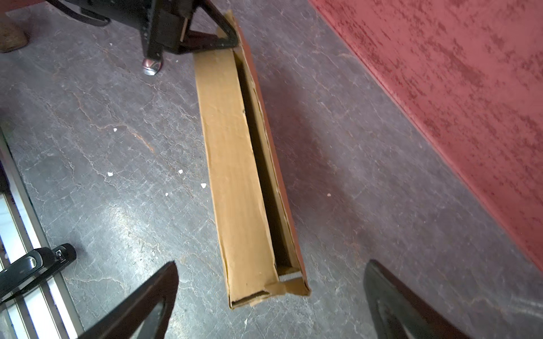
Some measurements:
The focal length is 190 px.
The box at x=263, y=264 appears at a camera distance of 180 mm.
Measured sideways from the fingers, the position of the box at x=263, y=264 is 6 mm left.
